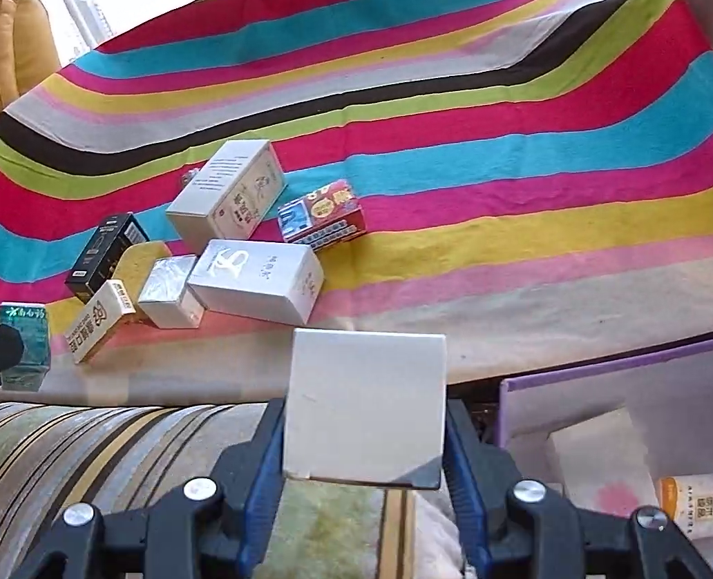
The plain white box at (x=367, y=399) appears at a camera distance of 4.0 inches.
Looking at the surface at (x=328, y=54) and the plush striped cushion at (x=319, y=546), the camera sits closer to the plush striped cushion at (x=319, y=546).
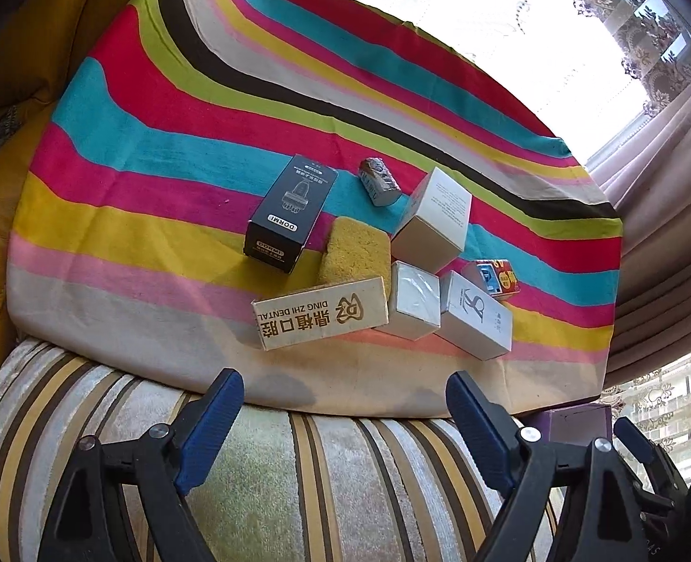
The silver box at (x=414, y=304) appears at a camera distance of 7.7 inches.
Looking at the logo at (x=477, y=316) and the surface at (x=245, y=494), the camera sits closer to the surface at (x=245, y=494).
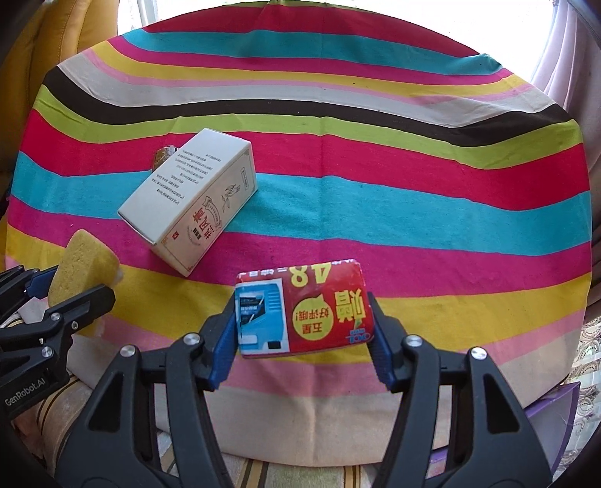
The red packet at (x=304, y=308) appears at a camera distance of 3.8 inches.
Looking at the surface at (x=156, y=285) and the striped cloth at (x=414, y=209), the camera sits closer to the surface at (x=156, y=285).
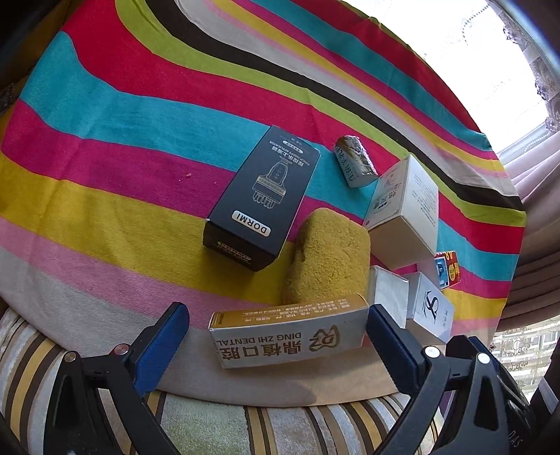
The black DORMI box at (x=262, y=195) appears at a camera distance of 4.2 inches.
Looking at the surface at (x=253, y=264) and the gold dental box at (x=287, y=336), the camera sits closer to the gold dental box at (x=287, y=336).
